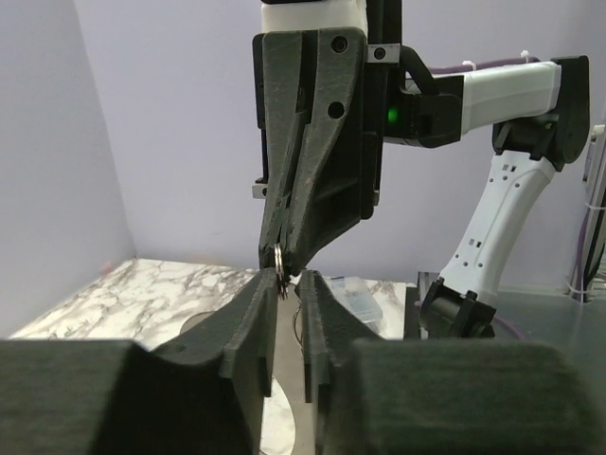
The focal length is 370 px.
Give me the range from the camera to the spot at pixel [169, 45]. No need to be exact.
775 mm.

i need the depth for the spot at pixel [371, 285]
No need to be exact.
799 mm.

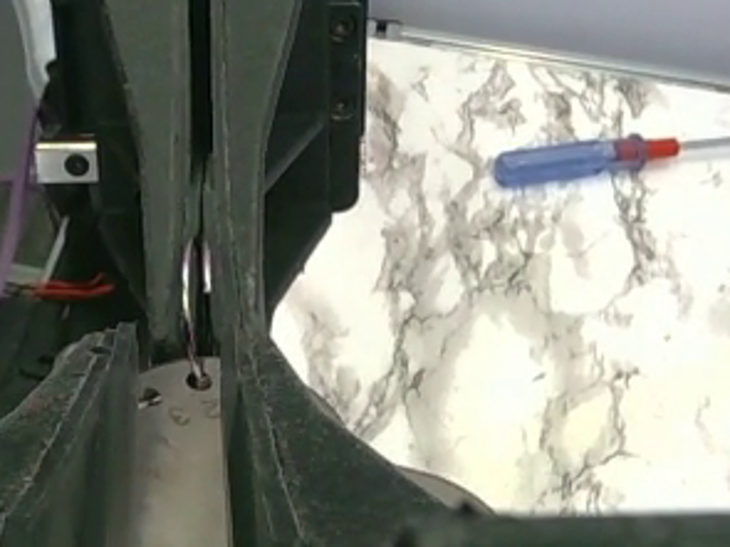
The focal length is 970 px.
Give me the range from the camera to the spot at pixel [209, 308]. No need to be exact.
159 mm.

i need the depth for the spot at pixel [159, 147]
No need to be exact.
167 mm.

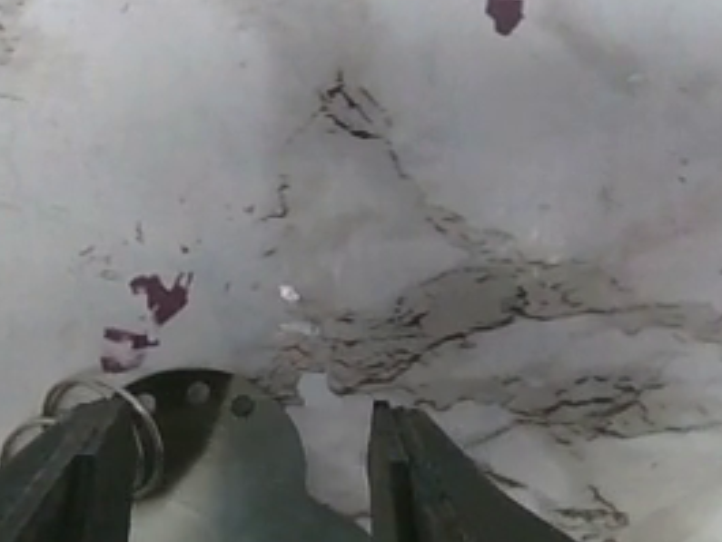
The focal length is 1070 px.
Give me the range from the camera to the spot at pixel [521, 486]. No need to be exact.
213 mm.

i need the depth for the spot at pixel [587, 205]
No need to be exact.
203 mm.

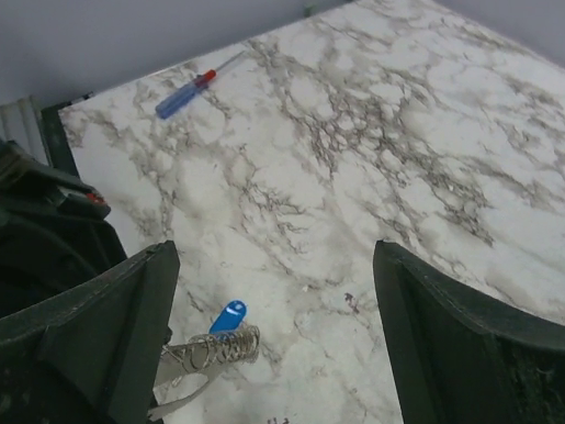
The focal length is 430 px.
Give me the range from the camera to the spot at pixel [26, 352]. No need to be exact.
67 mm.

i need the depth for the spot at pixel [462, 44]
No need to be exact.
709 mm.

